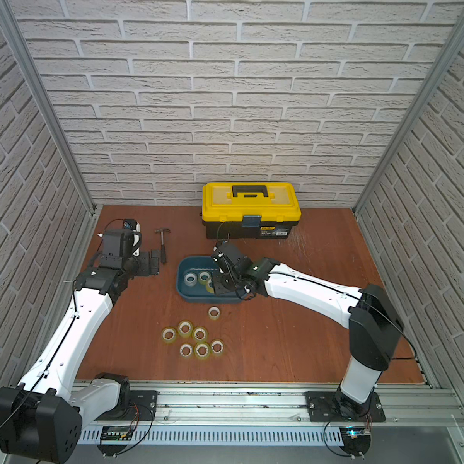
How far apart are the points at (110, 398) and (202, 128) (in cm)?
84.7
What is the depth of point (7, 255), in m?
0.757
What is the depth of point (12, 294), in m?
0.779
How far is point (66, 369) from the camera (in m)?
0.421
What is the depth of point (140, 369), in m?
0.822
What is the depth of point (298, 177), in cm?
115.1
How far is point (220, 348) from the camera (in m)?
0.846
